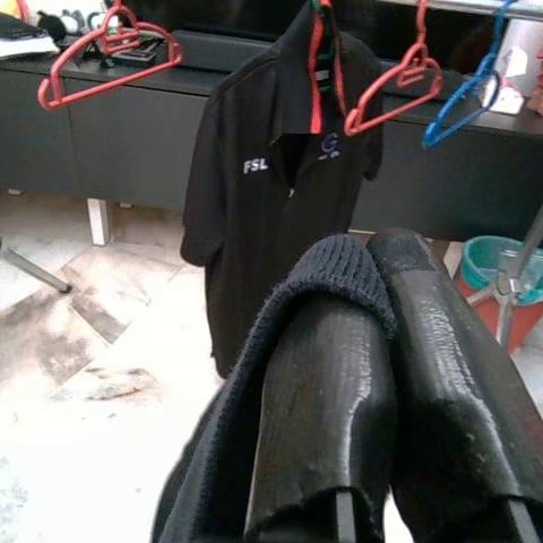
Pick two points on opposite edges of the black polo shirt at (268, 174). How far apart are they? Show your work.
Physical span ≈ 43.4 cm
Opposite edges: (194, 263), (370, 52)
Span in the image = √((370 - 194)² + (263 - 52)²) = 275 px
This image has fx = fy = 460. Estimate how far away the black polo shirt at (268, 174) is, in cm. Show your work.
Depth = focal length · physical span / span in the image = 460 · 43.4 / 275 = 72.6 cm
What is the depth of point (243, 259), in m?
0.810
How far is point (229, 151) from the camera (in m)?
0.652
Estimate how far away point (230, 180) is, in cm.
68.2
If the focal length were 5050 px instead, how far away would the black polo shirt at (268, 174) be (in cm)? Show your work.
Depth = focal length · physical span / span in the image = 5050 · 43.4 / 275 = 797.0 cm
